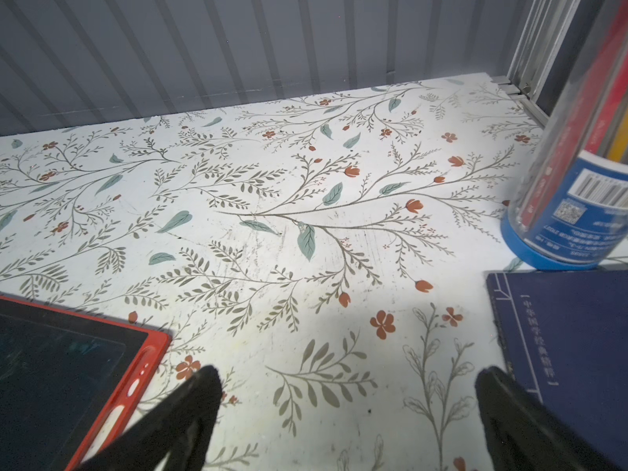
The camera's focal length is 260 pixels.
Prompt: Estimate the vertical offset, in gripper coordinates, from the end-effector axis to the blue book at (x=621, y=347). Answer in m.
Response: The gripper's vertical error to the blue book at (x=621, y=347), expressed in its own frame, is 0.028 meters down.

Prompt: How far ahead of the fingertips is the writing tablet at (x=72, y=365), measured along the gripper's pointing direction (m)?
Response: Measured along the approach axis, the fingertips are short of the writing tablet at (x=72, y=365) by 0.049 meters.

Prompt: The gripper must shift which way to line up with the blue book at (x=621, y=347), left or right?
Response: To grasp the blue book at (x=621, y=347), the jaws have to slide right.

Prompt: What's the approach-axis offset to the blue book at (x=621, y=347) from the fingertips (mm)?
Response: The axial distance from the jaws to the blue book at (x=621, y=347) is 39 millimeters.

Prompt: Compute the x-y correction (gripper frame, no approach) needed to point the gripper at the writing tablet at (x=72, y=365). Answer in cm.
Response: The in-plane displacement from the gripper axis to the writing tablet at (x=72, y=365) amounts to 17.8 centimeters to the left and 5.8 centimeters down.

